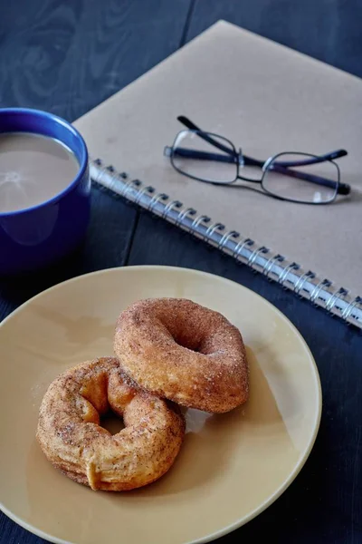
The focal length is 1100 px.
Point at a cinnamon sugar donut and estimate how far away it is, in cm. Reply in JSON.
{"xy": [93, 441], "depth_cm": 58.8}
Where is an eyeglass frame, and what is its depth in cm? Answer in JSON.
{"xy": [258, 162], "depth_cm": 78.3}
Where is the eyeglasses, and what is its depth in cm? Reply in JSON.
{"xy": [273, 175], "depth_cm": 77.6}
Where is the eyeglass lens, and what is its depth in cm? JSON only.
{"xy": [301, 179], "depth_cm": 77.6}
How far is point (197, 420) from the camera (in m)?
0.621
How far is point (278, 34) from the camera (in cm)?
91.4
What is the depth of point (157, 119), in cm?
82.2
